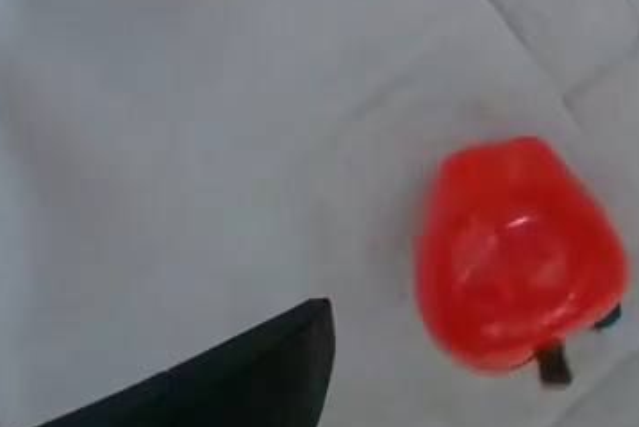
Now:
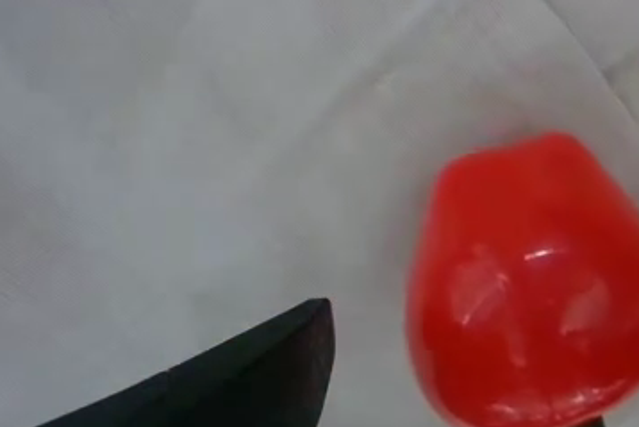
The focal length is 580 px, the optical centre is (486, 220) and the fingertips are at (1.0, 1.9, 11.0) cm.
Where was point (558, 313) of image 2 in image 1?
[532, 264]
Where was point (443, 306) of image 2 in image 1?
[447, 259]
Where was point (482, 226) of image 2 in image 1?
[476, 201]
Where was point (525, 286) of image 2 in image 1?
[508, 245]
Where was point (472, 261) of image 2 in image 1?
[468, 227]
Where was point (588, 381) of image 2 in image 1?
[553, 312]
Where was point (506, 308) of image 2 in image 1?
[493, 260]
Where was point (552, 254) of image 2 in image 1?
[528, 222]
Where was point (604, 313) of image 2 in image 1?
[565, 265]
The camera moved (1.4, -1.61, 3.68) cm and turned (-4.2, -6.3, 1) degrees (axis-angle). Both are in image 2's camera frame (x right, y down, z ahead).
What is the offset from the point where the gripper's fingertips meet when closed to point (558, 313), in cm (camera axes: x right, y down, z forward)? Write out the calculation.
In image 1: (532, 264)
Lens distortion: small
Corrected for the turn = (532, 264) rotated by (4.2, 6.3, -1) degrees = (597, 220)
Shift in y = 220 - 313 = -93 px
Pixels from centre = 220 - 220 = 0 px
Depth = (focal length × move down - pixels from centre × move ahead) / shift = (580 × (-1.61) - 0 × 3.68) / (-93) = (-933.8 - 0) / (-93) = -933.8 / (-93) = 10.0 cm
Right of the camera = (x - centre x) × depth / focal length = (558 - 486) × 10.0 / 580 = 1.2 cm
Down from the camera = (y - centre y) × depth / focal length = (313 - 220) × 10.0 / 580 = 1.6 cm
From the fingertips = (right, down, depth) - fingertips = (1.2, 1.6, 10.0) - (1.0, 1.9, 11.0) = (0.2, -0.3, -1.0) cm
Would the fingertips close on that exact spot? yes
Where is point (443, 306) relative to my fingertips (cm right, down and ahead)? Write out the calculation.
In image 1: (447, 259)
Lens distortion: small
Corrected for the turn = (447, 259) rotated by (4.2, 6.3, -1) degrees = (511, 216)
Shift in y = 216 - 306 = -90 px
Pixels from centre = 216 - 220 = -4 px
Depth = (focal length × move down - pixels from centre × move ahead) / shift = (580 × (-1.61) - (-4) × 3.68) / (-90) = (-933.8 - (-14.72)) / (-90) = -919.08 / (-90) = 10.2 cm
Right of the camera = (x - centre x) × depth / focal length = (443 - 486) × 10.2 / 580 = -0.8 cm
Down from the camera = (y - centre y) × depth / focal length = (306 - 220) × 10.2 / 580 = 1.5 cm
From the fingertips = (right, down, depth) - fingertips = (-0.8, 1.5, 10.2) - (1.0, 1.9, 11.0) = (-1.8, -0.4, -0.8) cm
Would the fingertips close on that exact spot? yes
